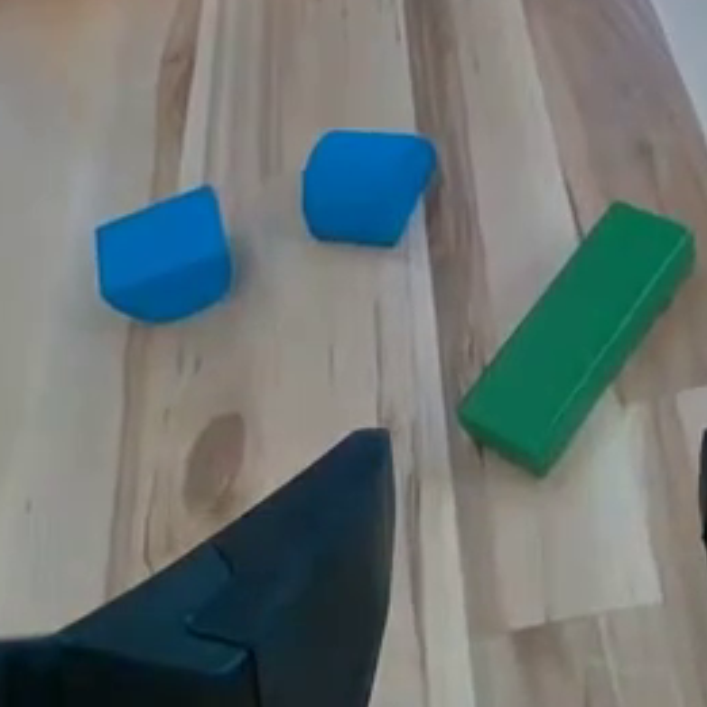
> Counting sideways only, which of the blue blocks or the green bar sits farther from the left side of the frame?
The green bar
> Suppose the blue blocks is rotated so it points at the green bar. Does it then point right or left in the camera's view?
Right
